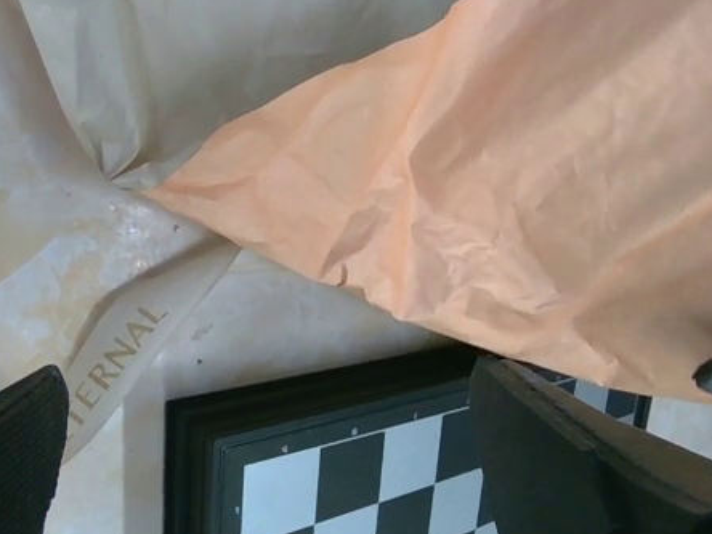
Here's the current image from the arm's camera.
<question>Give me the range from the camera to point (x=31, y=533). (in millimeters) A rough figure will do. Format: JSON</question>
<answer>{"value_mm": 118}</answer>
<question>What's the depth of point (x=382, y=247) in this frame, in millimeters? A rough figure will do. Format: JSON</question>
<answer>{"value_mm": 288}</answer>
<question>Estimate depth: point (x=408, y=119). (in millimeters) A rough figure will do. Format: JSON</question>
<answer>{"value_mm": 266}</answer>
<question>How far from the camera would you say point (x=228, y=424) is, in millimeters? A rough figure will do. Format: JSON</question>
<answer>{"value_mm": 265}</answer>
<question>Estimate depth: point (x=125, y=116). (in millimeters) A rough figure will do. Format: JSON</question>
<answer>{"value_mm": 232}</answer>
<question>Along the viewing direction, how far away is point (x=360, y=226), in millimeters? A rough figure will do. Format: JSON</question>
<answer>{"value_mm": 278}</answer>
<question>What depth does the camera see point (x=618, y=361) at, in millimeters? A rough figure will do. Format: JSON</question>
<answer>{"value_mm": 297}</answer>
